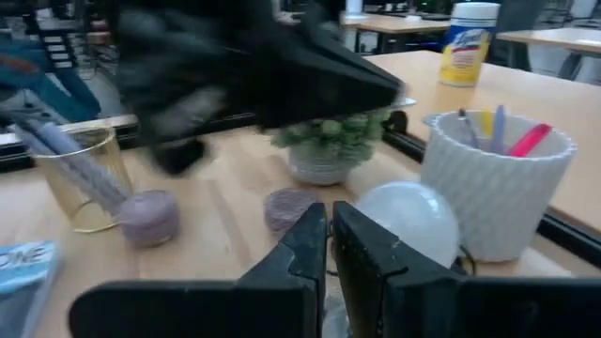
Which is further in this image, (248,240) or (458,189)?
(248,240)

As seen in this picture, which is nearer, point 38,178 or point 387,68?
point 38,178

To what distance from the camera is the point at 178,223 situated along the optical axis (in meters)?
0.33

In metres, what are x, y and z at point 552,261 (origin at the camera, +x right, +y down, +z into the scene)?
(0.242, 0.092, 0.299)

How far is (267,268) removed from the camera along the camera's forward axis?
2.55 inches

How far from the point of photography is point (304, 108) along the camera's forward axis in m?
0.16

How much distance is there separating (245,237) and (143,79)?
0.23 m

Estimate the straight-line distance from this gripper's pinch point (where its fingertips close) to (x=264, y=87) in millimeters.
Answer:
82

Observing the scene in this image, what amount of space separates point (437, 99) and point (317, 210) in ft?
2.45

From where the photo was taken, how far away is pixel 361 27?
1.92 metres

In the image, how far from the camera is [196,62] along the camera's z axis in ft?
0.46

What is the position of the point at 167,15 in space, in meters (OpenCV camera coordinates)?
(-0.062, -0.069, 0.141)

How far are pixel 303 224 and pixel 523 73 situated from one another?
1188mm

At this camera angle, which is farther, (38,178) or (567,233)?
(38,178)

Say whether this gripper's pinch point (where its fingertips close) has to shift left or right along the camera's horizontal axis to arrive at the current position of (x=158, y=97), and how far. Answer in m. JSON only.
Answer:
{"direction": "left", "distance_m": 0.075}

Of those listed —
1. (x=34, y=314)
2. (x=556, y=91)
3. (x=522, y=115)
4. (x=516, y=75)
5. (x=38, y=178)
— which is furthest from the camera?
(x=516, y=75)

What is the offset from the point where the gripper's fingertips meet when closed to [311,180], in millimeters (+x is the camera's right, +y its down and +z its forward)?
(1, 0, 295)

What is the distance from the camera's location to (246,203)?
1.259 feet

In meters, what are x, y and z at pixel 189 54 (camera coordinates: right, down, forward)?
(-0.051, -0.050, 0.139)

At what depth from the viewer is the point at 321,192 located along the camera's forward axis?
407mm

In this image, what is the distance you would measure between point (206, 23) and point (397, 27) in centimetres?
204.7

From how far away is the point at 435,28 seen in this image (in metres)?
1.97

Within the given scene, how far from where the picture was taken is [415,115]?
0.65m

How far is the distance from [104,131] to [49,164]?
66mm

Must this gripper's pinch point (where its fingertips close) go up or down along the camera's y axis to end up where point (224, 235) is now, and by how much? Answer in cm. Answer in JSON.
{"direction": "down", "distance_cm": 5.5}

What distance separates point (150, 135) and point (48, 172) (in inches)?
10.26

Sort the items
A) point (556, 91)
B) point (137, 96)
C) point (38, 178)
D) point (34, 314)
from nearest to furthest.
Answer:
point (137, 96) < point (34, 314) < point (38, 178) < point (556, 91)
